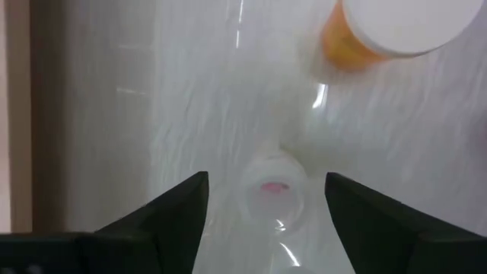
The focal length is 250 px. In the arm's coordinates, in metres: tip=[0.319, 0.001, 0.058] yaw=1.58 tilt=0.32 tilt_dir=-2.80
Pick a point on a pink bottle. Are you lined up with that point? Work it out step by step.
Pink bottle: pixel (271, 189)
Spot straight below the gripper: (270, 160)
Offset right in the picture ~ 0.001 m
Offset up in the picture ~ -0.022 m
Picture right, in the arm's axes = (cos(yaw), sin(yaw)) = (cos(1.58), sin(1.58)) = (-0.009, 1.000)
Picture up, in the arm's axes = (-sin(yaw), cos(yaw)) = (-1.000, -0.009)
Move = offset right * picture right + offset up * picture up = 0.001 * (-0.009, 1.000) + (-0.022) * (-1.000, -0.009) = (0.022, 0.001) m
Target = tip + move = (0.319, 0.001) + (0.022, 0.001) = (0.341, 0.002) m
Length of the move = sqrt(0.022**2 + 0.001**2) = 0.022 m
Lined up (within 0.02 m)? 0.022 >= 0.02, so no
